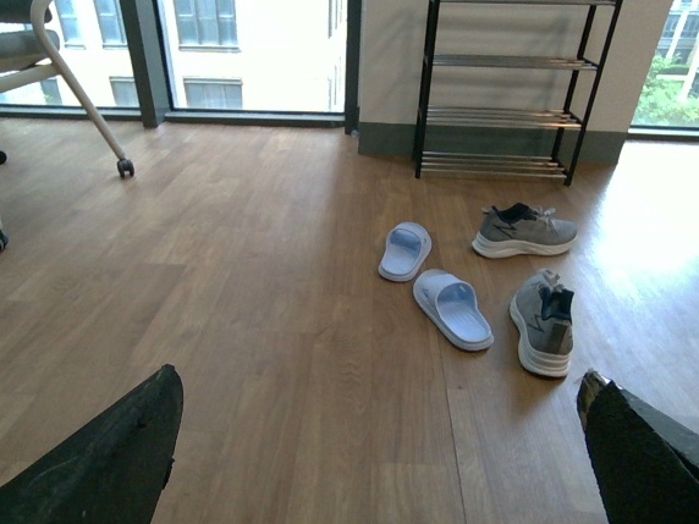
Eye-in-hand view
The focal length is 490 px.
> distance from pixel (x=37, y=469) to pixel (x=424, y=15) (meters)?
The real-world distance between pixel (x=37, y=469) and pixel (x=424, y=15) is approximately 1.598 m.
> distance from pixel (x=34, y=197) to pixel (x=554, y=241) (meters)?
The real-world distance between pixel (x=34, y=197) and pixel (x=554, y=241) is approximately 1.468 m.
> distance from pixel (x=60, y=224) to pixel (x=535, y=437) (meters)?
The real-world distance between pixel (x=60, y=224) and pixel (x=535, y=437) is approximately 1.262 m.
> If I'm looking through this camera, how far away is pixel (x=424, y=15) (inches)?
From the lens, pixel (x=424, y=15) is about 57.2 in away.
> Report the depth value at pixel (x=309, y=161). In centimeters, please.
From where the picture was taken, pixel (x=309, y=161) is about 171.2 cm away.
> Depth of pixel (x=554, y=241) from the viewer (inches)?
Seen from the camera, pixel (x=554, y=241) lies at a depth of 44.5 in.
